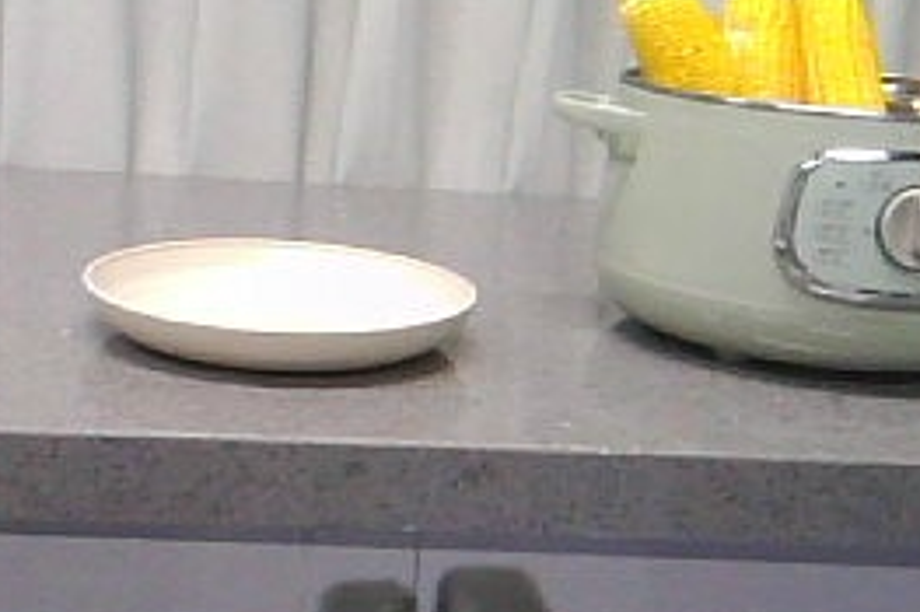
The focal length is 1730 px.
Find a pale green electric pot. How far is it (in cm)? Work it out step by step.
Pixel: (834, 239)
Opposite edges: (831, 365), (838, 109)
Apparent size = √((838 - 831)² + (365 - 109)²) = 256 px
True size ≈ 12.2 cm
Distance = focal length · true size / apparent size = 1730 · 12.2 / 256 = 82.4 cm
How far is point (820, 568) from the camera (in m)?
0.739
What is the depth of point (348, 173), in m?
1.359
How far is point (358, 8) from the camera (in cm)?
133.5
